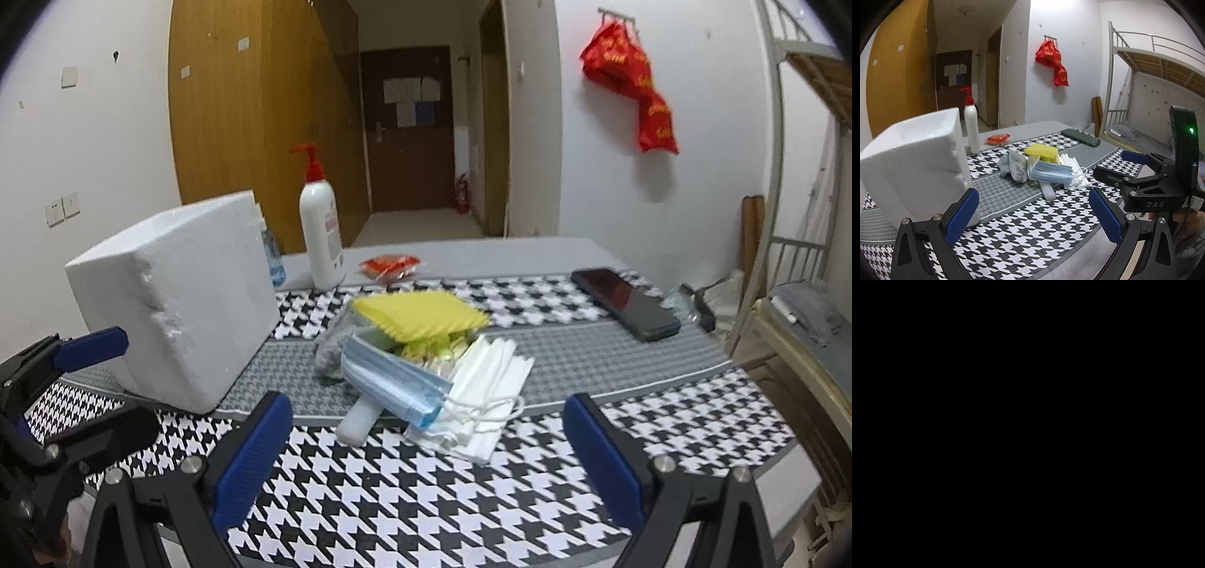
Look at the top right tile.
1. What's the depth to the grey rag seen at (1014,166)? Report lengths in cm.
I'd say 29.2cm.
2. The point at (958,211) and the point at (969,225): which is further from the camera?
The point at (969,225) is deeper.
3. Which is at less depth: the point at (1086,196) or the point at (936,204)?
The point at (936,204) is closer to the camera.
